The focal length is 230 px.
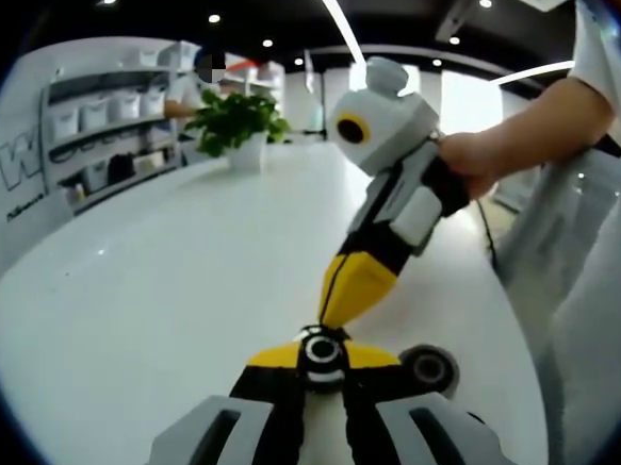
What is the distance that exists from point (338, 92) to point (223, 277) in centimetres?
549.6

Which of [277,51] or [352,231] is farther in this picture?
[277,51]

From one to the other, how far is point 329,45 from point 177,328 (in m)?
5.085

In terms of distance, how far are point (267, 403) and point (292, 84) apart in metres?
5.670

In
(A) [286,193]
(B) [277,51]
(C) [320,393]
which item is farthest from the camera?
(B) [277,51]

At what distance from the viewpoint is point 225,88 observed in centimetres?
286.1

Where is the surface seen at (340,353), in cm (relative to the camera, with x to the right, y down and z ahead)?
(1.6, 6.8, 11.4)

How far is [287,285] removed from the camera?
0.666 feet

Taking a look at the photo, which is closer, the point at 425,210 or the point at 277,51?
the point at 425,210

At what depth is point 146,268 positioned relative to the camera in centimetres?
23.0

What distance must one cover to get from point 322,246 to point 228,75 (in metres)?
3.467

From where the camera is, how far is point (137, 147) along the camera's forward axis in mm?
1957

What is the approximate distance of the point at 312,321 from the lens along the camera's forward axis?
0.532ft

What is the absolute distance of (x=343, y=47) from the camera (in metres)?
3.436

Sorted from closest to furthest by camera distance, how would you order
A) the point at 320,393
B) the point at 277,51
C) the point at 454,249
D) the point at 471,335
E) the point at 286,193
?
the point at 320,393 < the point at 471,335 < the point at 454,249 < the point at 286,193 < the point at 277,51

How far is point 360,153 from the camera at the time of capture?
0.540 feet

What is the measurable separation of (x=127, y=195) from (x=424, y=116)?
96.8 cm

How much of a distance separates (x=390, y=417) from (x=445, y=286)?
176 millimetres

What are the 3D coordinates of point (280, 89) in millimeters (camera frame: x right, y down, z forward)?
(-668, -3109, 4206)

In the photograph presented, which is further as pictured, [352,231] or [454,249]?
[454,249]

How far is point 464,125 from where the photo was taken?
3.788 meters

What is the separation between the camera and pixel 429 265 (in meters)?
0.216

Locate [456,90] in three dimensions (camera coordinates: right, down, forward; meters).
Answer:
(3.220, -3.217, 3.547)
